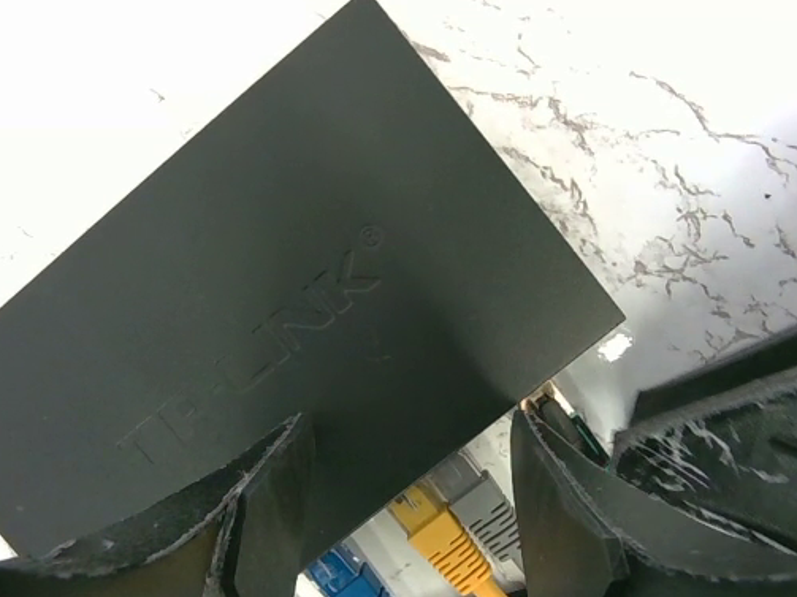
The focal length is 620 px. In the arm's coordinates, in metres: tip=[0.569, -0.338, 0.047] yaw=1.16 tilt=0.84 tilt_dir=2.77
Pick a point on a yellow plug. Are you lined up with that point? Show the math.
Yellow plug: pixel (436, 536)
Spot straight below the gripper: (409, 425)
Gap right in the image ≈ 0.006 m
Gap up in the image ≈ -0.031 m
Image right, in the arm's axes = (cos(yaw), sin(yaw)) = (cos(1.16), sin(1.16)) = (0.399, 0.917)
Image up, in the arm's axes = (-sin(yaw), cos(yaw)) = (-0.917, 0.399)
Move = gap right × image right + gap up × image up = 0.006 × (0.399, 0.917) + (-0.031) × (-0.917, 0.399) = (0.031, -0.007) m
New position = tip + move = (0.569, -0.338) + (0.031, -0.007) = (0.600, -0.345) m
Length of the move = √(0.031² + (-0.007)²) = 0.032 m
Lined up (within 0.02 m)? 0.032 ≥ 0.02, so no
